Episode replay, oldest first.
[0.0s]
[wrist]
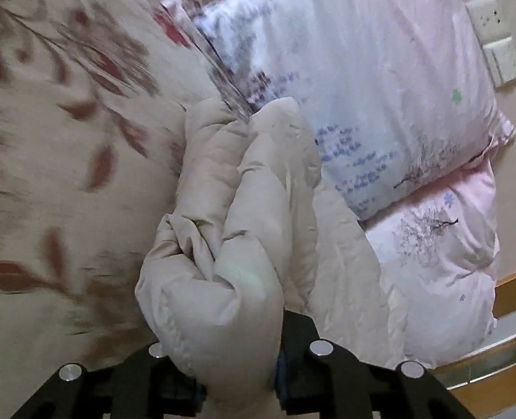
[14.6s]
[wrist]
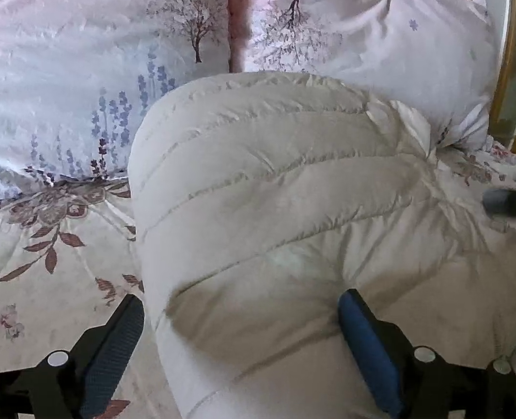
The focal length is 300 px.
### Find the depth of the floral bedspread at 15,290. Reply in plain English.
Somewhere near 20.1 cm.

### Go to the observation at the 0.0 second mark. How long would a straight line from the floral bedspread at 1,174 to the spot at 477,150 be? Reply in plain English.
~57.4 cm

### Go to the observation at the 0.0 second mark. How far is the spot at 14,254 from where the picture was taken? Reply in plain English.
I'd estimate 8.8 cm.

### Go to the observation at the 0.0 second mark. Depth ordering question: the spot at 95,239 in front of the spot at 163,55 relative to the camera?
Yes

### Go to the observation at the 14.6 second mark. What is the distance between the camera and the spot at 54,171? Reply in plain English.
Looks like 29.9 cm.

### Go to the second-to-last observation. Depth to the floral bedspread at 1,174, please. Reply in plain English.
Maybe 9.2 cm.

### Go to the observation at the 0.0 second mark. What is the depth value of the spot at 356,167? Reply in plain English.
Estimated at 39.6 cm.

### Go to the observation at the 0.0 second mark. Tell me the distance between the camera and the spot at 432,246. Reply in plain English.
About 45.1 cm.

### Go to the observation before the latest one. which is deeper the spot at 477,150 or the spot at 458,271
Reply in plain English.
Probably the spot at 458,271.

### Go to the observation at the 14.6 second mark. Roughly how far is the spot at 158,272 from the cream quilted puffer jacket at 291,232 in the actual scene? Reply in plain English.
My estimate is 6.7 cm.

